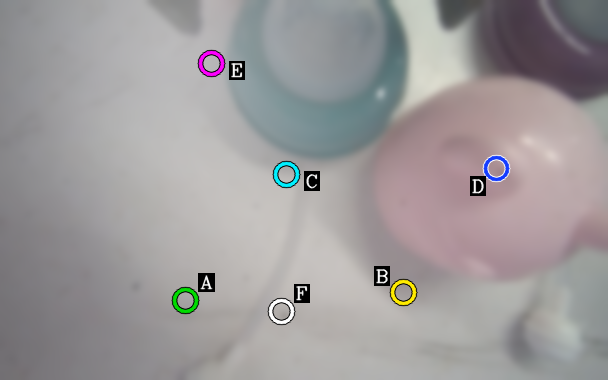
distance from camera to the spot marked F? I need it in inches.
4.6 inches from the camera.
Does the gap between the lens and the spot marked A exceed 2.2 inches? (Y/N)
Y
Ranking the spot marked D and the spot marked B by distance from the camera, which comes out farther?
That's the spot marked B.
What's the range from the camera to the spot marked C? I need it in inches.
The spot marked C sits about 4.5 inches away.
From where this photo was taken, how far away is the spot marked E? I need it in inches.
4.5 inches from the camera.
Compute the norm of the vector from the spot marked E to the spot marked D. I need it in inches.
I get 4.2 inches.
